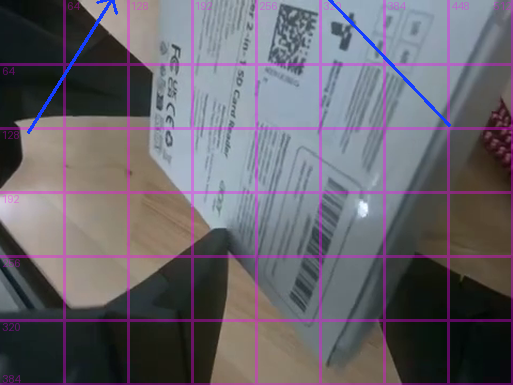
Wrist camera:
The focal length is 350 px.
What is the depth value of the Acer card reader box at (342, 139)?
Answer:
68 millimeters.
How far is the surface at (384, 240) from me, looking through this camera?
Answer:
65 millimeters.
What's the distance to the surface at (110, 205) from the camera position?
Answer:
177 millimeters.
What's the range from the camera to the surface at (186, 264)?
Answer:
75 millimeters.
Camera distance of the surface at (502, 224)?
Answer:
83 millimeters.
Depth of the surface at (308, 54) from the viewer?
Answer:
72 millimeters.
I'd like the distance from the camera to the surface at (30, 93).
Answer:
135 millimeters.
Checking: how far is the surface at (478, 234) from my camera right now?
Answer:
86 millimeters.
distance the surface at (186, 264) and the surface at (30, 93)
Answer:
106 millimeters.
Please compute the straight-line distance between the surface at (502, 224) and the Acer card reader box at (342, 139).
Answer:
51 millimeters.
